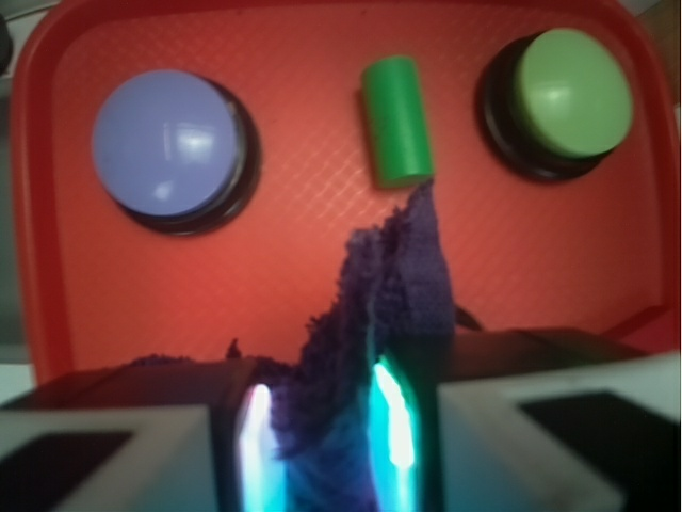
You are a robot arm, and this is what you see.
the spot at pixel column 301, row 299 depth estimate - 19.1 centimetres.
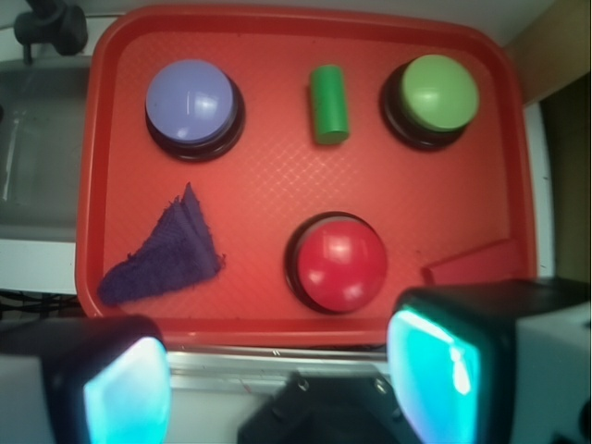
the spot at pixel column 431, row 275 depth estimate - 25.6 centimetres.
